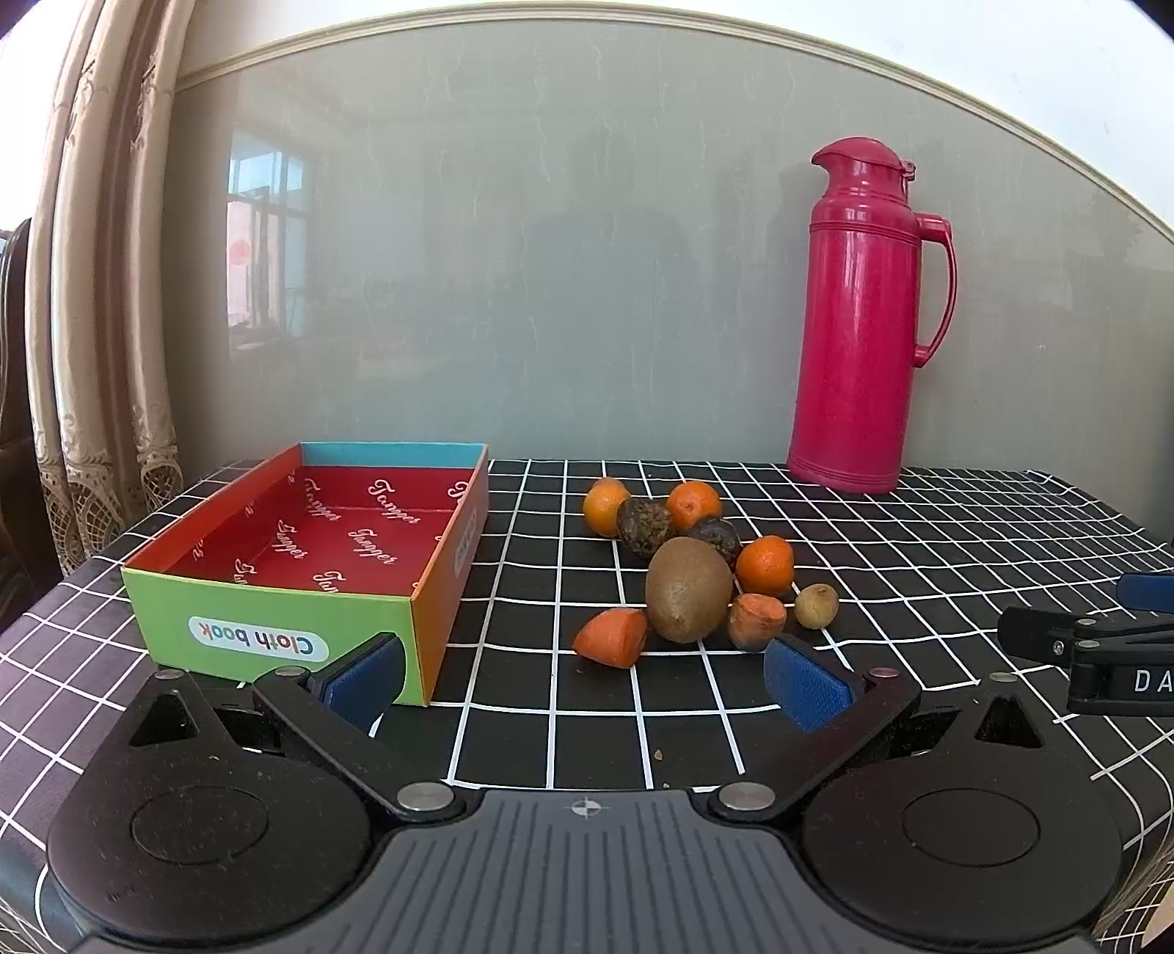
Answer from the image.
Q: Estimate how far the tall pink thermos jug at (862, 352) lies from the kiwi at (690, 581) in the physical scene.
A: Around 37.1 cm, point to point.
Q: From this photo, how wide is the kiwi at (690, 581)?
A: Roughly 4.7 cm.
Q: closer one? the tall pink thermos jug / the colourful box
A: That would be the colourful box.
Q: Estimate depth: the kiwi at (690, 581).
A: About 27.7 cm.
